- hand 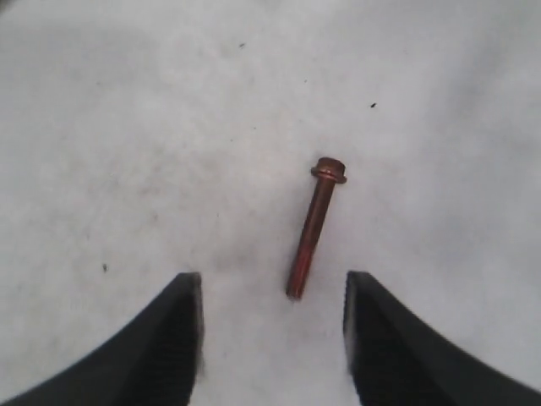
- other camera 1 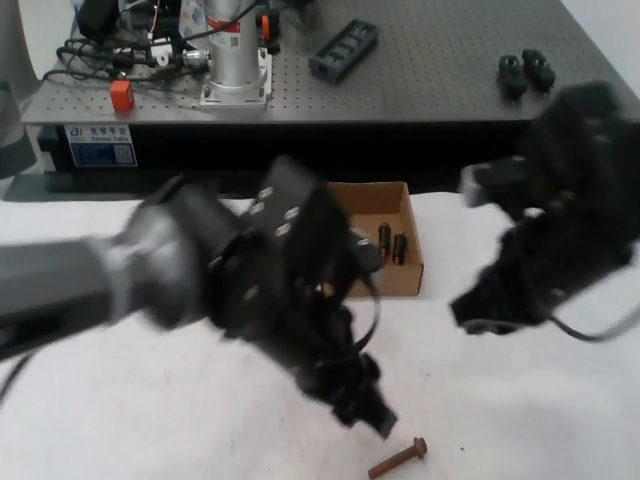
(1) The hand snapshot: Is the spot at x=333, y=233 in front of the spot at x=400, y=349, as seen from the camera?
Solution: No.
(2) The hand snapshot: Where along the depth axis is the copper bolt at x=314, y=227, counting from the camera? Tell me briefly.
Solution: It's 216 millimeters away.
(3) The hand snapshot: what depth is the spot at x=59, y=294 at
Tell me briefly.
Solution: Somewhere near 196 millimeters.
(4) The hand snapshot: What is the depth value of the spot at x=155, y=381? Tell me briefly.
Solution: Estimated at 77 millimeters.
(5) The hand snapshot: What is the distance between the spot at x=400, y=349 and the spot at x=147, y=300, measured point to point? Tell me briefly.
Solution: My estimate is 152 millimeters.
